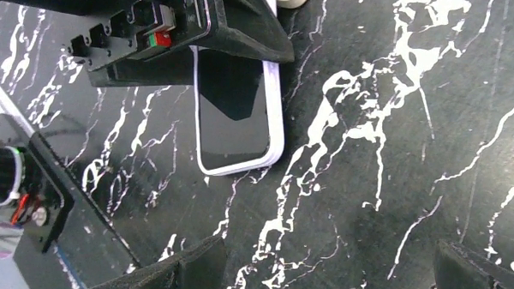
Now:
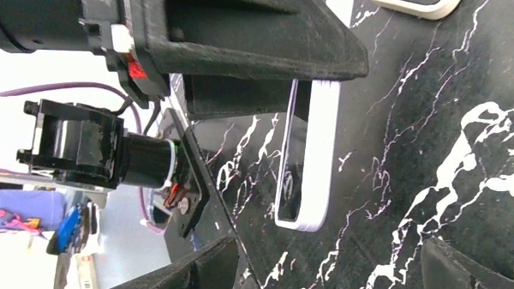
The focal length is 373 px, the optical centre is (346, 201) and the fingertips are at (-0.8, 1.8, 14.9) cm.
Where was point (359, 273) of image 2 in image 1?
[251, 234]
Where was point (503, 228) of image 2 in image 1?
[364, 166]
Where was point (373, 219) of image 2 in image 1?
[258, 182]
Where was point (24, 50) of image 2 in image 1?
out of view
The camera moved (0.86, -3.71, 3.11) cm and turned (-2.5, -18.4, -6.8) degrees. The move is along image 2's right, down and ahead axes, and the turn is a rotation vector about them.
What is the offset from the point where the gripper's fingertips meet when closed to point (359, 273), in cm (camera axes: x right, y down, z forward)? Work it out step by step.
Match in image 1: (251, 234)
Lens distortion: small
Without the rotation = (251, 234) rotated by (2.5, 18.4, 6.8) degrees = (370, 213)
Parallax in y = 213 - 273 = -60 px
Pixels from centre = 213 - 201 = 12 px
Depth = (focal length × move down - pixels from centre × move ahead) / parallax = (373 × (-3.71) - 12 × 3.11) / (-60) = (-1383.83 - 37.32) / (-60) = -1421.15 / (-60) = 23.7 cm
Right of the camera = (x - centre x) × depth / focal length = (359 - 346) × 23.7 / 373 = 0.8 cm
Down from the camera = (y - centre y) × depth / focal length = (273 - 201) × 23.7 / 373 = 4.6 cm
Offset = (right, down, depth) - fingertips = (0.8, 4.6, 23.7) - (-0.8, 1.8, 14.9) = (1.6, 2.8, 8.8) cm
Between the fingers? no
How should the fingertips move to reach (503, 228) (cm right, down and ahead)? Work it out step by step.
Match in image 1: (364, 166)
Lens distortion: small
Without the rotation = (364, 166) rotated by (2.5, 18.4, 6.8) degrees = (496, 156)
Parallax in y = 156 - 228 = -72 px
Pixels from centre = 156 - 201 = -45 px
Depth = (focal length × move down - pixels from centre × move ahead) / parallax = (373 × (-3.71) - (-45) × 3.11) / (-72) = (-1383.83 - (-139.95)) / (-72) = -1243.88 / (-72) = 17.3 cm
Right of the camera = (x - centre x) × depth / focal length = (503 - 346) × 17.3 / 373 = 7.3 cm
Down from the camera = (y - centre y) × depth / focal length = (228 - 201) × 17.3 / 373 = 1.3 cm
Offset = (right, down, depth) - fingertips = (7.3, 1.3, 17.3) - (-0.8, 1.8, 14.9) = (8.1, -0.5, 2.4) cm
Between the fingers? no
